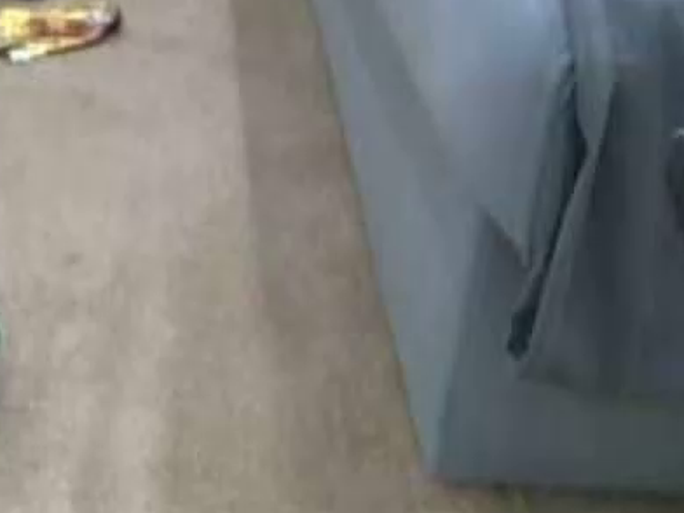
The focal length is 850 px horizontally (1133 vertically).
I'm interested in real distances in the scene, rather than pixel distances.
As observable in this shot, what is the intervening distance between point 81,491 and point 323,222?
35.3 cm

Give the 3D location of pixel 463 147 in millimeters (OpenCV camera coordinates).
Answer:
(72, -50, 524)

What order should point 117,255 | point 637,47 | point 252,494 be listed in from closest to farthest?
point 637,47, point 252,494, point 117,255

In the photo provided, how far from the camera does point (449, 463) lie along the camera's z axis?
65.2 centimetres

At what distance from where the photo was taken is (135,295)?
29.23 inches

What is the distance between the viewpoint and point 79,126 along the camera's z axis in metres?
0.916

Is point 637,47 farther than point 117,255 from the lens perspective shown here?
No

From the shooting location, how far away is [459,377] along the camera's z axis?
2.005 feet

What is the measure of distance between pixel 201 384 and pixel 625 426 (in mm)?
316

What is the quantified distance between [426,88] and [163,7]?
2.278ft

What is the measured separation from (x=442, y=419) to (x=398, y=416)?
74 millimetres

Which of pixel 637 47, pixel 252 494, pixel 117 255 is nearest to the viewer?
pixel 637 47

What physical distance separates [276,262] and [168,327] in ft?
0.422

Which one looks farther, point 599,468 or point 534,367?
point 599,468

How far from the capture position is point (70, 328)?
2.299ft

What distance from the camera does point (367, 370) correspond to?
730mm

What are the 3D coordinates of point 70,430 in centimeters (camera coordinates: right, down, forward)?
(-20.3, 9.7, 62.7)

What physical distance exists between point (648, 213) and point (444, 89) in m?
0.131

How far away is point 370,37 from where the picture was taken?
31.35 inches

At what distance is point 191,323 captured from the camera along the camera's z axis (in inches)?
28.79

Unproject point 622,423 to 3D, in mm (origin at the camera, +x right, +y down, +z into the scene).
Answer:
(195, 87, 640)

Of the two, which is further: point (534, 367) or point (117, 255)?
point (117, 255)

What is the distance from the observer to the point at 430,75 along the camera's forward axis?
562mm
